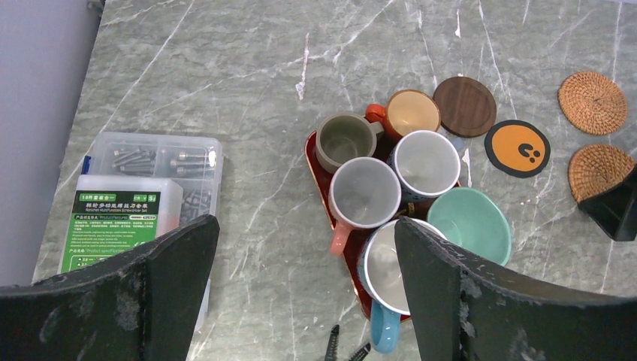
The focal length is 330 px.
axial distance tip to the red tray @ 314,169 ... 6.8 inches.
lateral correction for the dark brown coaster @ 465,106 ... Right.
